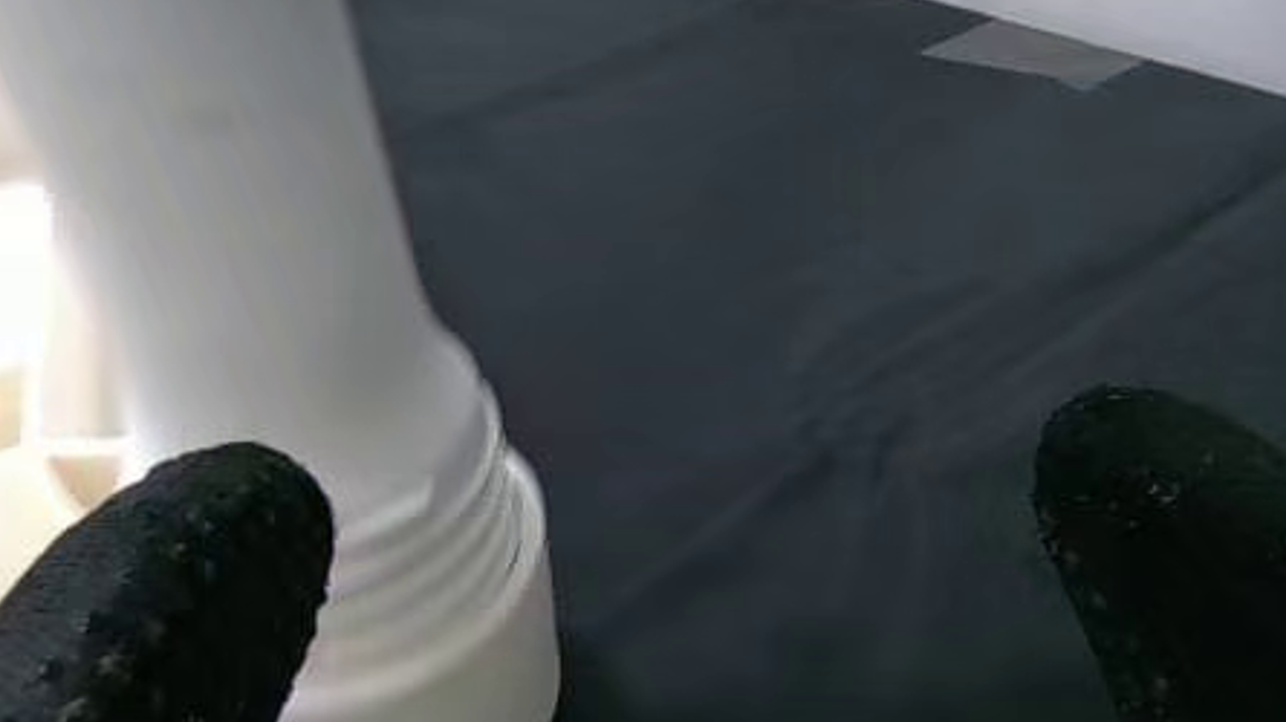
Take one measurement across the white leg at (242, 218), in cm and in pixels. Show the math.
Actual span ≈ 4.2 cm
Opposite edges: (84, 280), (386, 164)
Span in pixels = √((386 − 84)² + (280 − 164)²) = 324 px
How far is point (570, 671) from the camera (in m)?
0.22
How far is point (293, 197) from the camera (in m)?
0.15
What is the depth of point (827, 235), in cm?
33.6
